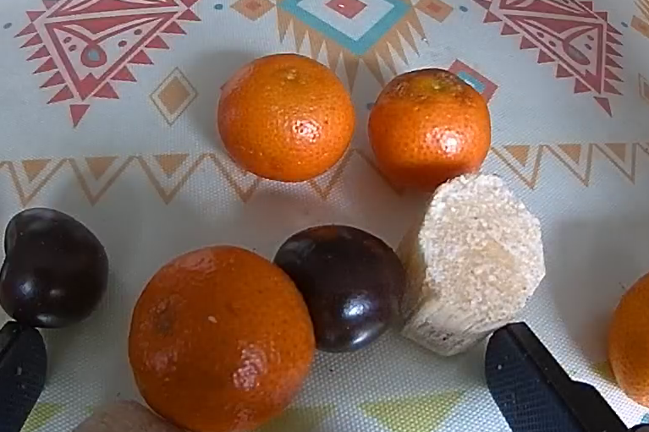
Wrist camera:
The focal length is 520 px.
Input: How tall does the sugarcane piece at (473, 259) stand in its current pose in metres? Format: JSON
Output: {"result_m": 0.027}
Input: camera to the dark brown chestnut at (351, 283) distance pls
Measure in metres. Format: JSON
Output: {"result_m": 0.099}
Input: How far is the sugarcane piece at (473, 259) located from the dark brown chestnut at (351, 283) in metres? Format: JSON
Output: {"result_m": 0.026}
